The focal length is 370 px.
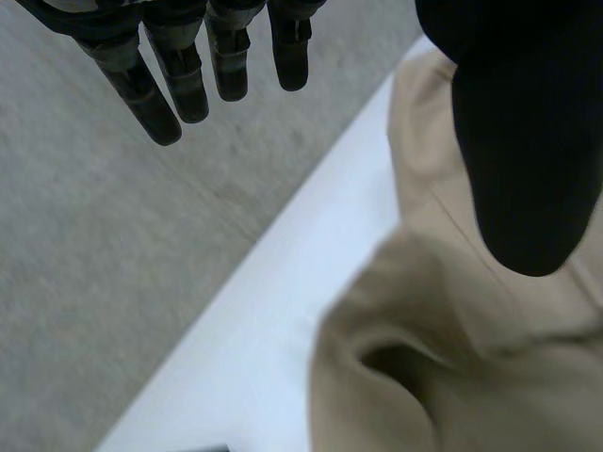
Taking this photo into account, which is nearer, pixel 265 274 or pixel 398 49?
pixel 265 274

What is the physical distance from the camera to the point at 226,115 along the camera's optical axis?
2.259 ft

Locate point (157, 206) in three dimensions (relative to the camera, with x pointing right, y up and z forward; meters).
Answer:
(-0.248, 0.039, 0.634)

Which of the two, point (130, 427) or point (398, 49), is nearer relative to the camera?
point (130, 427)

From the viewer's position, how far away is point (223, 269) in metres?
0.686

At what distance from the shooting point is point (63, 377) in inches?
22.52

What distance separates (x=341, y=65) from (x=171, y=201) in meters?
0.469

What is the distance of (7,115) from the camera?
53.4 cm

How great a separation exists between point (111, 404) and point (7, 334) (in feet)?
0.624

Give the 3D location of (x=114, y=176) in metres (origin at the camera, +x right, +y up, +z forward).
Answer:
(-0.308, 0.086, 0.603)

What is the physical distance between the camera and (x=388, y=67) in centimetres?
86.3

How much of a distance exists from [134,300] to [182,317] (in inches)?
3.39

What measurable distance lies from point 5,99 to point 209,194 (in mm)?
323

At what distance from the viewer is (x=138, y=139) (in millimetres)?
618

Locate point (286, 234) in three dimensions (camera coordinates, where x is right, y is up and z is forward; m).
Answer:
(-0.027, -0.010, 0.652)

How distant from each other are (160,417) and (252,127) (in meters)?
0.512

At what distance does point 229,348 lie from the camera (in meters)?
0.521

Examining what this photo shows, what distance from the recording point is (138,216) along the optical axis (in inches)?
24.39

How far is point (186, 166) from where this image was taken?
0.656m

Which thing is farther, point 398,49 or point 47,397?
point 398,49

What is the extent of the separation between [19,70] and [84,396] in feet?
1.668
